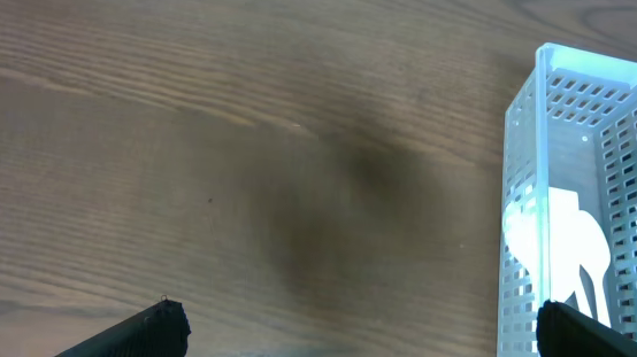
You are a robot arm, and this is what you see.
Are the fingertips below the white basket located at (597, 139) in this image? Yes.
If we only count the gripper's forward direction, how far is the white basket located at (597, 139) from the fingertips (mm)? The white basket located at (597, 139): 307 millimeters.
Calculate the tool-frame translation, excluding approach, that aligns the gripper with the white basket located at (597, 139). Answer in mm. You'd move 255 millimeters to the right and 53 millimeters down.
